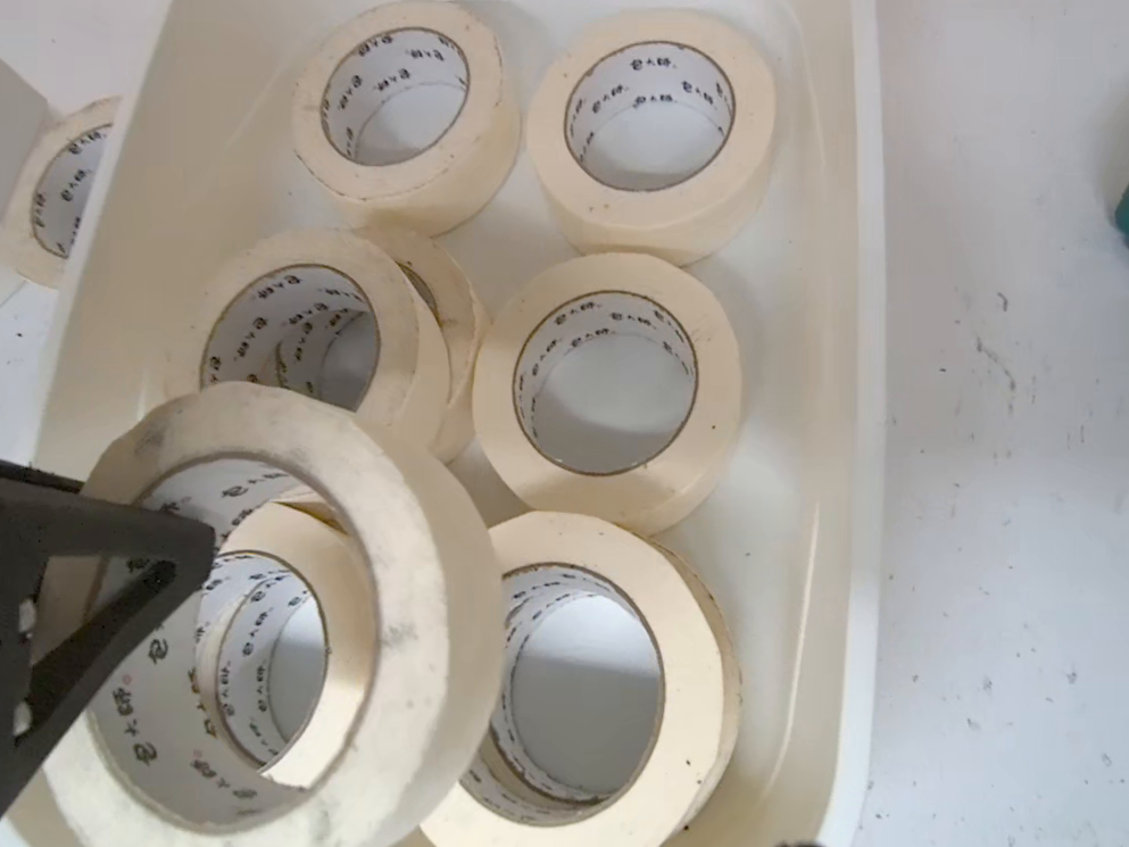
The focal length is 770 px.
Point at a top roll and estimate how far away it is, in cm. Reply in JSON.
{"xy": [414, 55], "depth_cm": 42.2}
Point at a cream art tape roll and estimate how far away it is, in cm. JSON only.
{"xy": [649, 131], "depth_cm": 40.4}
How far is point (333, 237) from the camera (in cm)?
32.8
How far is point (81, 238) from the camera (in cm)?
34.0
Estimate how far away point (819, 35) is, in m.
0.351
